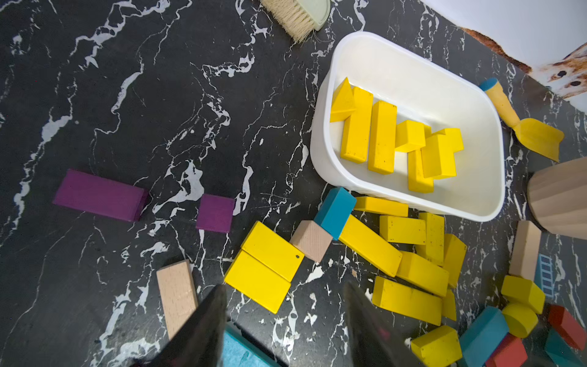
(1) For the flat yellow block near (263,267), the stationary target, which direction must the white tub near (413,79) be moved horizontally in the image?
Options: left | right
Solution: left
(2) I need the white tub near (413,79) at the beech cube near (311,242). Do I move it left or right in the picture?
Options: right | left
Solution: left
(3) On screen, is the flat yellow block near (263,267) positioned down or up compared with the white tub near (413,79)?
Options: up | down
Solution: down
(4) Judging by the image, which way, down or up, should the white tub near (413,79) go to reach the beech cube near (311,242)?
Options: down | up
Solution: down
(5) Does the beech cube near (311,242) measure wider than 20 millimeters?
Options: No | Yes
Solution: Yes
